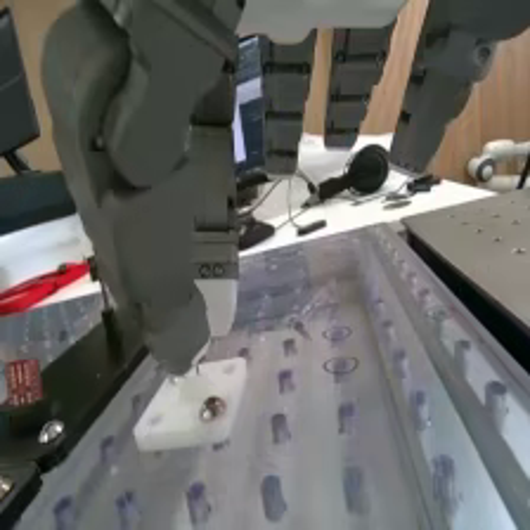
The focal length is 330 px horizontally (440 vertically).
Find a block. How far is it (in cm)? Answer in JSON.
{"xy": [197, 405], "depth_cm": 13.3}
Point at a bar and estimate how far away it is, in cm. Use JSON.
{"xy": [86, 408], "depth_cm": 15.5}
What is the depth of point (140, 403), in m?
0.159
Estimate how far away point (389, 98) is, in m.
2.252
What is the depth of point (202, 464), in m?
0.116
